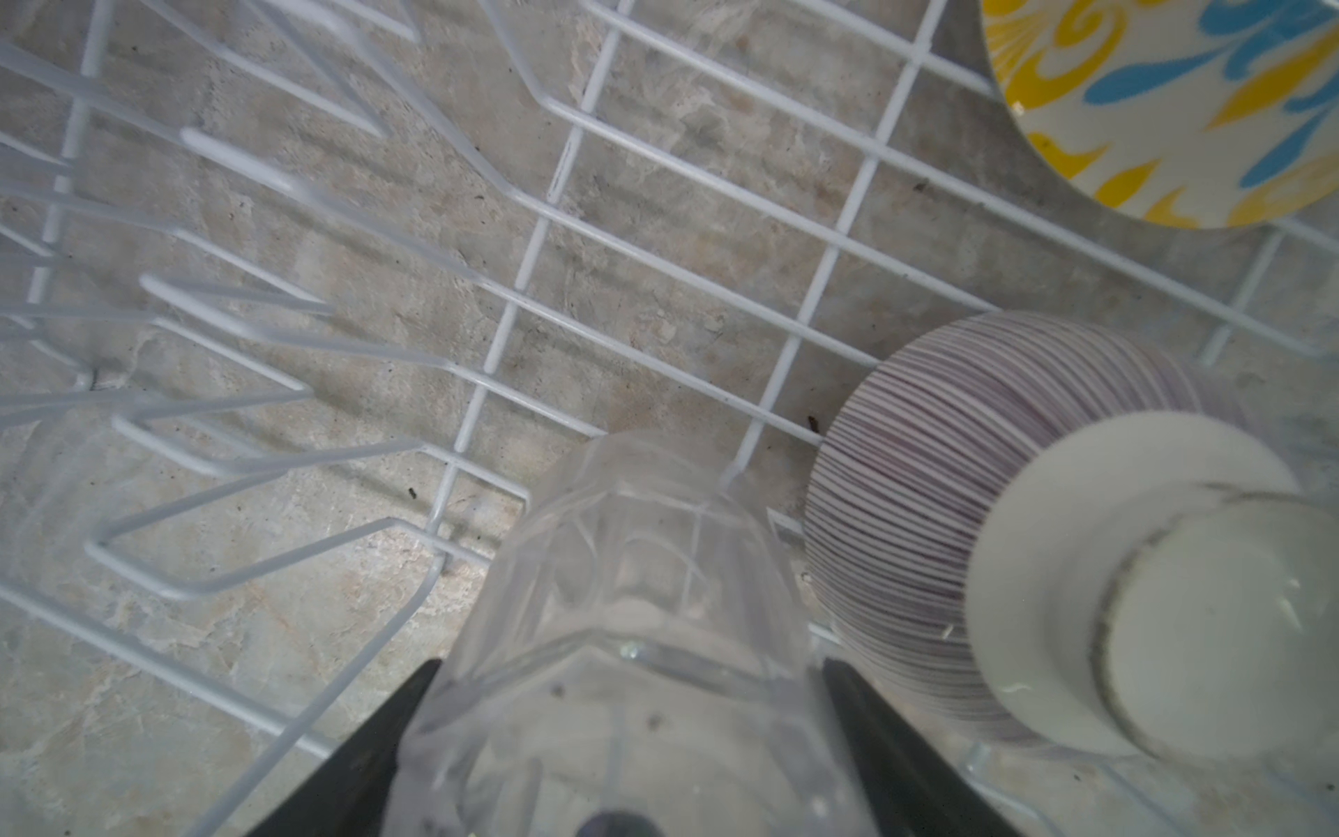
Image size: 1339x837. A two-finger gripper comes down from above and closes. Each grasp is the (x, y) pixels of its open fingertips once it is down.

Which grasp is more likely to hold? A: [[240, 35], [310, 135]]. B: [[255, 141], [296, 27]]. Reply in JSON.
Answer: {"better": "B", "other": "slips"}

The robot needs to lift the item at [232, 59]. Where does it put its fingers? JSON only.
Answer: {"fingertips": [[259, 123], [287, 44]]}

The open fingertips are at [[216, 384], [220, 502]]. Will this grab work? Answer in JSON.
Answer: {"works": true}

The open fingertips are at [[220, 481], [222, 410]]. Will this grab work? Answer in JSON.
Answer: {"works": true}

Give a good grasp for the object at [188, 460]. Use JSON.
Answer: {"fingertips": [[187, 400], [188, 478]]}

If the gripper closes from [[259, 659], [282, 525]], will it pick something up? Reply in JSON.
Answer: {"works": false, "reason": "misses"}

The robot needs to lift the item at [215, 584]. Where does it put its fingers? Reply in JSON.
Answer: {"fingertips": [[157, 639], [160, 501]]}

